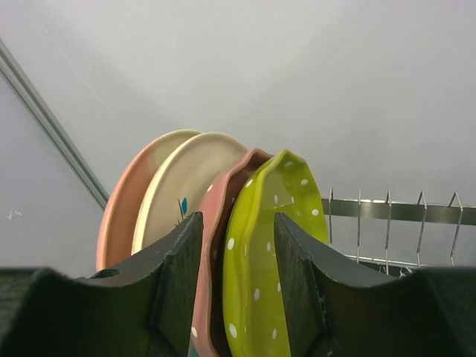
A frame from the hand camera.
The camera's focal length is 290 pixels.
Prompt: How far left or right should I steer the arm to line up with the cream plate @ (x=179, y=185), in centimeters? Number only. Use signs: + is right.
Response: -4

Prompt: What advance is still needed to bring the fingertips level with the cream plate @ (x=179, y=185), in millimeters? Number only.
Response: 52

